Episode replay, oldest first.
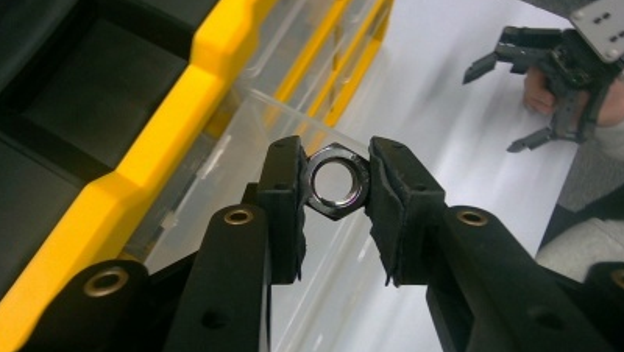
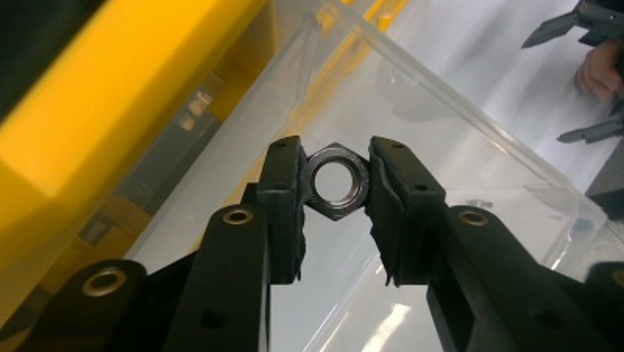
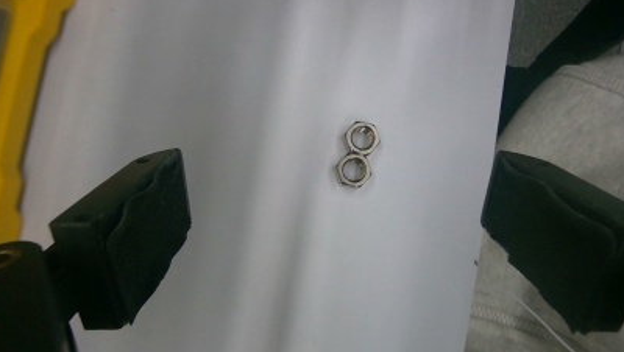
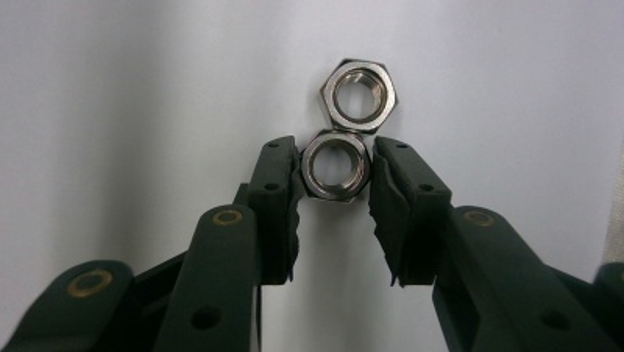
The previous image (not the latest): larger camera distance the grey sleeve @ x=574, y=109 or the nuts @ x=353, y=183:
grey sleeve
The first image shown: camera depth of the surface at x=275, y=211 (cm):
8.5
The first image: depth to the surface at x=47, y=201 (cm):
11.5
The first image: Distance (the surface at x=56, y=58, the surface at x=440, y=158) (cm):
41.2
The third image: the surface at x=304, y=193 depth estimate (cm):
22.6
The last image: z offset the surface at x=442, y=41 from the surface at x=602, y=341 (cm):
6.6
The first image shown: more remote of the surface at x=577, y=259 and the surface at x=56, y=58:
surface at x=577, y=259
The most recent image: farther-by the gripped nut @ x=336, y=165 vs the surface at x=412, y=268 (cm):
2.9
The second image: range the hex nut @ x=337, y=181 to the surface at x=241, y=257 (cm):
30.3
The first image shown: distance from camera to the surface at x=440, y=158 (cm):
44.5
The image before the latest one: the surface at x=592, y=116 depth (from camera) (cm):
25.5
